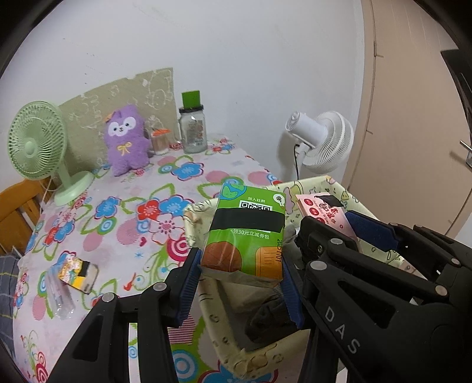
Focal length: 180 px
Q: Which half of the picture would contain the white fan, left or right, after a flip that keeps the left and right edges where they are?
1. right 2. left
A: 1
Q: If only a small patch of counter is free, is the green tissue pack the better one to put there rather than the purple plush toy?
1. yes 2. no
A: 1
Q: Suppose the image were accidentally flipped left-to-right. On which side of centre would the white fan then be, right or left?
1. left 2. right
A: 1
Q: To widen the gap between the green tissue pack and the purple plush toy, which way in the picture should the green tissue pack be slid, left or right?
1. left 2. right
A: 2
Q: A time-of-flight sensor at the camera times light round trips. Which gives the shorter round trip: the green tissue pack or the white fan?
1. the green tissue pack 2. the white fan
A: 1
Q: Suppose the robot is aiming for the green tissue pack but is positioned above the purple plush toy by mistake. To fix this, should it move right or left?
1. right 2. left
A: 1
